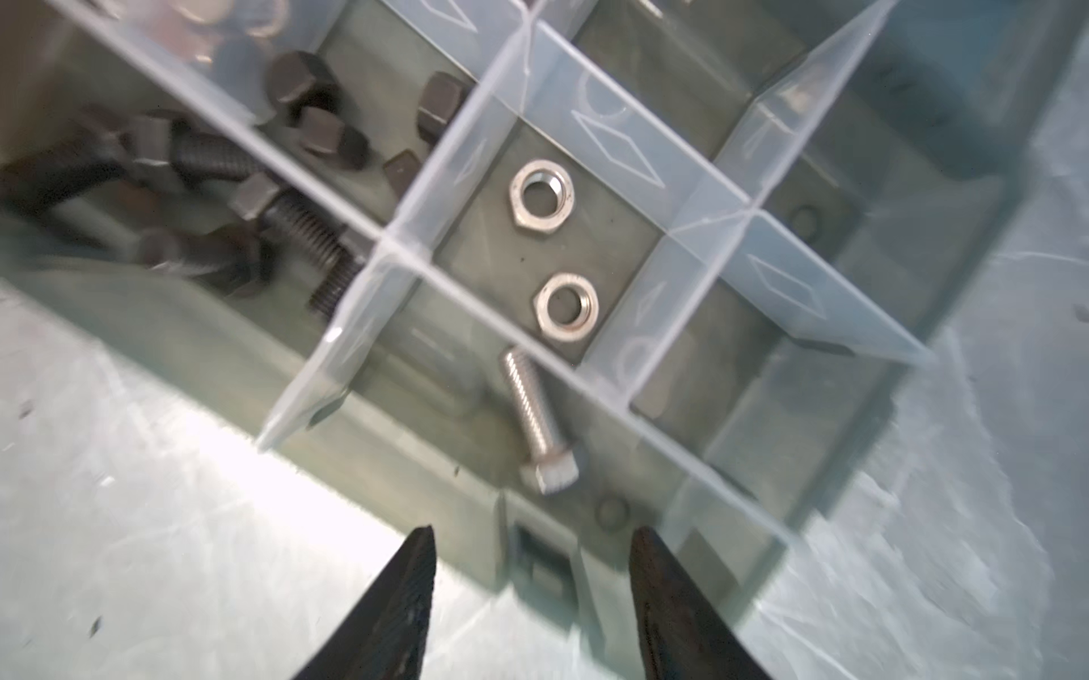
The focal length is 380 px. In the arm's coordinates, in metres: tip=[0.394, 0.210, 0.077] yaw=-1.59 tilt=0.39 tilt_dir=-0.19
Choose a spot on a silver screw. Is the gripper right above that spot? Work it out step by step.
Silver screw: pixel (550, 473)
Going straight down, the gripper lands at: (517, 445)
Gap right in the picture ≈ 0.011 m
Gap up in the picture ≈ -0.001 m
Picture right, in the arm's axes = (cos(yaw), sin(yaw)) = (cos(-1.59), sin(-1.59)) = (-0.019, -1.000)
Picture up, in the arm's axes = (-sin(yaw), cos(yaw)) = (1.000, -0.019)
Move = gap right · picture right + gap up · picture up = 0.011 · (-0.019, -1.000) + (-0.001) · (1.000, -0.019) = (-0.001, -0.011) m
Goal = tip + move = (0.394, 0.210) + (-0.001, -0.011) = (0.393, 0.199) m
Distance to move = √((-0.001)² + (-0.011)²) = 0.011 m
Lined up (within 0.02 m)? 0.011 < 0.02, so yes
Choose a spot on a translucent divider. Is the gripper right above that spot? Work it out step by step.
Translucent divider: pixel (777, 272)
Going straight down, the gripper lands at: (517, 445)
Gap right in the picture ≈ 0.084 m
Gap up in the picture ≈ 0.065 m
Picture right, in the arm's axes = (cos(yaw), sin(yaw)) = (cos(-1.59), sin(-1.59)) = (-0.019, -1.000)
Picture up, in the arm's axes = (-sin(yaw), cos(yaw)) = (1.000, -0.019)
Move = gap right · picture right + gap up · picture up = 0.084 · (-0.019, -1.000) + 0.065 · (1.000, -0.019) = (0.063, -0.085) m
Goal = tip + move = (0.394, 0.210) + (0.063, -0.085) = (0.457, 0.125) m
Distance to move = √(0.063² + (-0.085)²) = 0.106 m
Lined up (within 0.02 m)? 0.106 ≥ 0.02, so no
